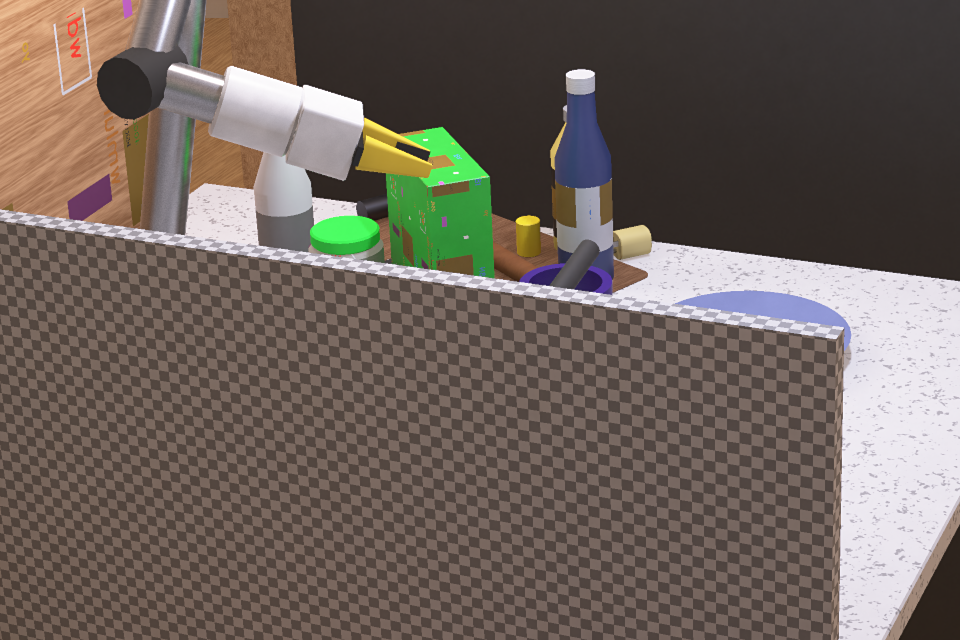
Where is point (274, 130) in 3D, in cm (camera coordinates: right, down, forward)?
(-18.6, -17.2, 227.4)

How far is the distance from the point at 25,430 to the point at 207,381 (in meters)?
0.195

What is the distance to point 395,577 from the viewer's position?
1972 mm

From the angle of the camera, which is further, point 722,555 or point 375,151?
point 375,151

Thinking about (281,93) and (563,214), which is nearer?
(281,93)

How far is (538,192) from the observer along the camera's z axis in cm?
314.0

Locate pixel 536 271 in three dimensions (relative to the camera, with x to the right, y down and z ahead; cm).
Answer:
(5.9, -5.1, 261.1)

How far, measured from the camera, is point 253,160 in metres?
4.128

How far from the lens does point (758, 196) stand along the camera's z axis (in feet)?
9.896

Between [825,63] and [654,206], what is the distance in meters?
0.298

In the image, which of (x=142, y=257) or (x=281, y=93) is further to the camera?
(x=281, y=93)

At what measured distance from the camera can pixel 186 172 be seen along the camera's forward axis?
2.457 meters

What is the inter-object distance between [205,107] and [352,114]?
0.134 meters

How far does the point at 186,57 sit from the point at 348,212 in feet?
1.813

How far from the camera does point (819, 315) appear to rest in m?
2.555

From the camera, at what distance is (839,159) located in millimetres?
2953

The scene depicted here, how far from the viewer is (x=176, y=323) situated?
195.9cm
